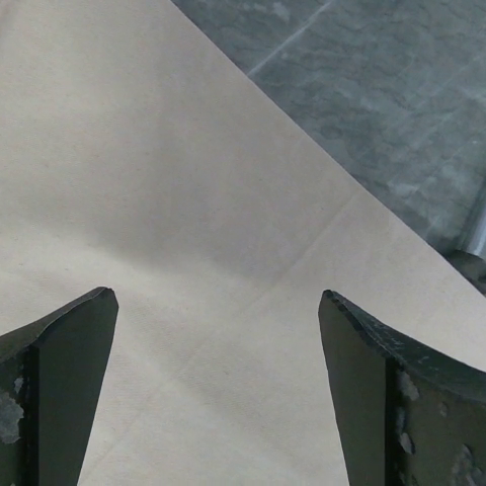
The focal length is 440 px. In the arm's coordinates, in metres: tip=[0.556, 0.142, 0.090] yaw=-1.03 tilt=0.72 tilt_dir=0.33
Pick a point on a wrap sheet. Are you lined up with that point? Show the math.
Wrap sheet: at (54, 156)
Spot straight below the gripper: (195, 255)
Offset right in the picture: about -0.064 m
Offset up in the picture: about 0.048 m
Picture right, in the arm's axes = (cos(yaw), sin(yaw)) = (cos(-1.03), sin(-1.03)) = (0.515, -0.857)
Picture up, in the arm's axes = (-sin(yaw), cos(yaw)) = (0.857, 0.515)
Move = offset right * picture right + offset up * picture up = -0.064 * (0.515, -0.857) + 0.048 * (0.857, 0.515) = (0.008, 0.080) m
New position = tip + move = (0.556, 0.142) + (0.008, 0.080) = (0.564, 0.222) m
Distance to move = sqrt(0.008^2 + 0.080^2) = 0.080 m
Lined up (within 0.02 m)? 0.080 >= 0.02, so no
